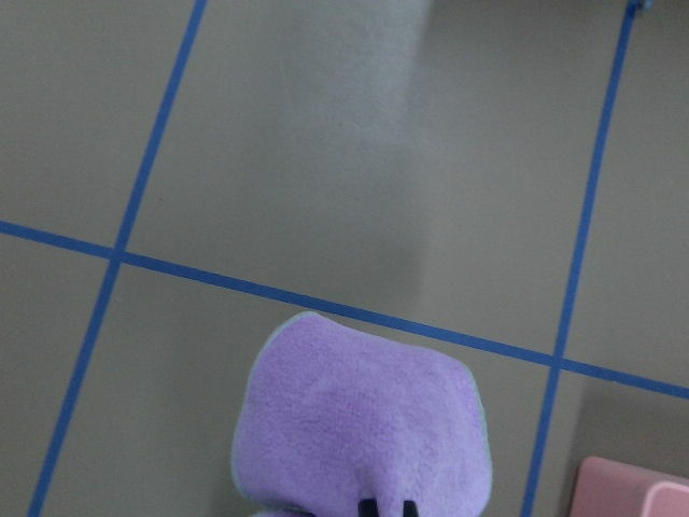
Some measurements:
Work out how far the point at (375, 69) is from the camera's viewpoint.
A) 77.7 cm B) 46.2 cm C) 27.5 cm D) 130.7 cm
B
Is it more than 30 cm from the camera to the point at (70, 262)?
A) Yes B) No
A
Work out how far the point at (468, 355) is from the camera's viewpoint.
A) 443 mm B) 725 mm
A
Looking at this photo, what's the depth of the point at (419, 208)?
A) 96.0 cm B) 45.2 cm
B
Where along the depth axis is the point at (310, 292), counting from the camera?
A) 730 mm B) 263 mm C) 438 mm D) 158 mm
C
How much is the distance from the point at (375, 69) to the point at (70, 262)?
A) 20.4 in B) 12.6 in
B
